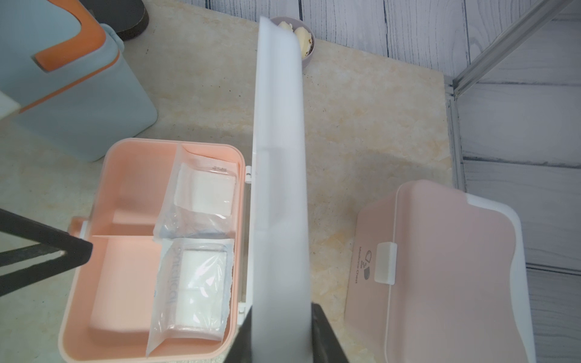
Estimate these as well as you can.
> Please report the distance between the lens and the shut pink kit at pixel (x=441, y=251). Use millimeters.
220 mm
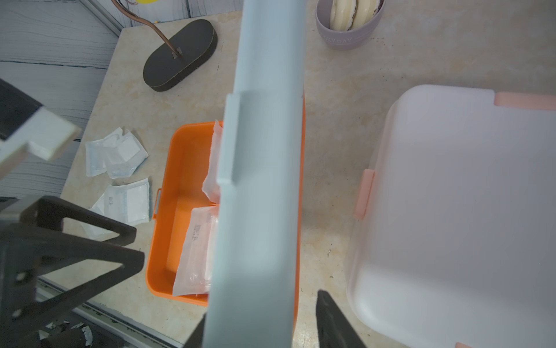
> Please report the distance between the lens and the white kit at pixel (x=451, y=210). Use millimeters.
150 mm
